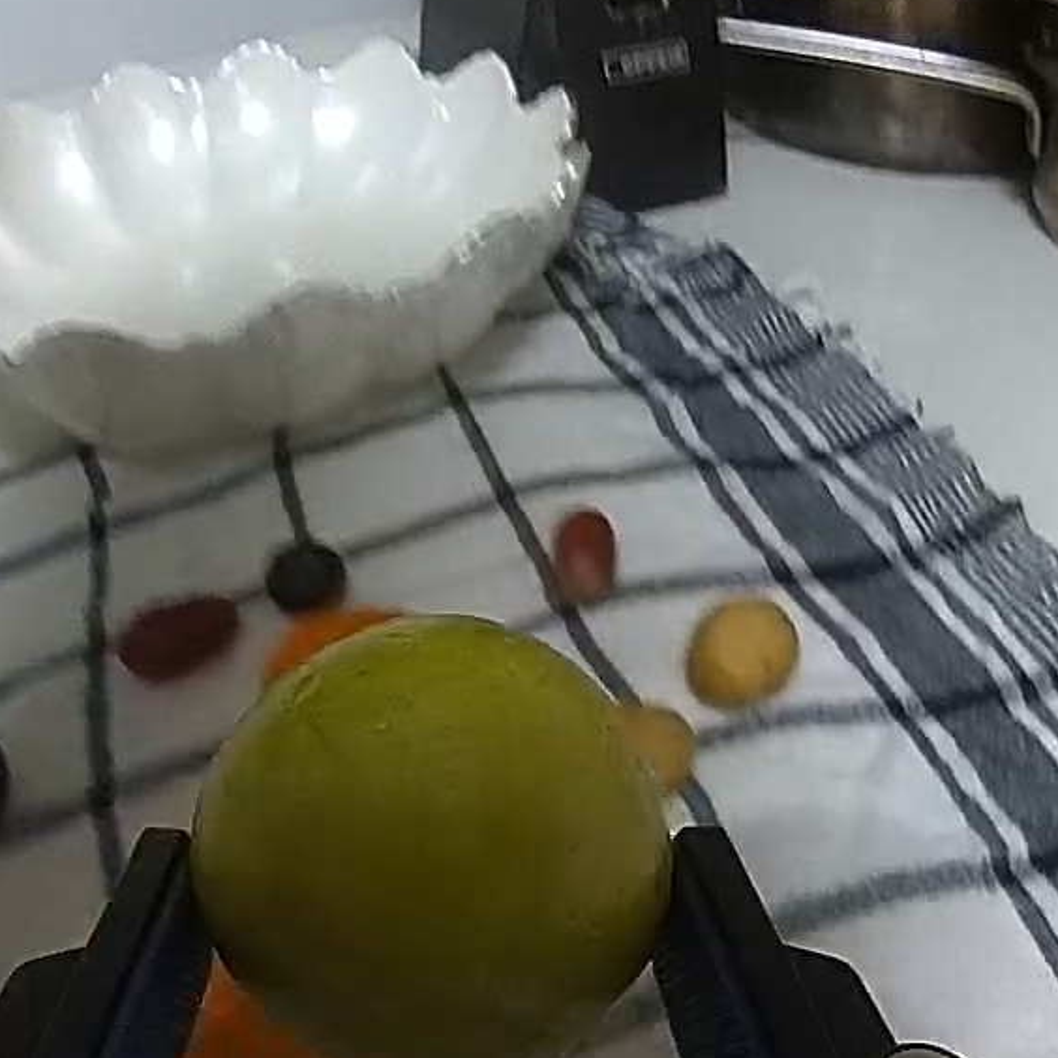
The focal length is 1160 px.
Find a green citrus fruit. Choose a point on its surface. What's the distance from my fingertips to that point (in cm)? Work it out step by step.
Where the fingertips would meet: at (441, 860), depth: about 12.9 cm
Green citrus fruit: at (432, 848), depth: about 9.7 cm
Forward = object depth - fingertip depth = 9.7 - 12.9 = -3.2 cm
Right of the fingertips: about -0.1 cm
Down from the fingertips: about -1.0 cm
Straight-line distance = sqrt(forward^2 + right^2 + down^2) = sqrt((-3.2)^2 + (-0.1)^2 + (-1.0)^2) = 3.4 cm
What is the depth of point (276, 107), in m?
0.499
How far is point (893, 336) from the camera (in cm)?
39.4
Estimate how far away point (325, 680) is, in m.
0.108
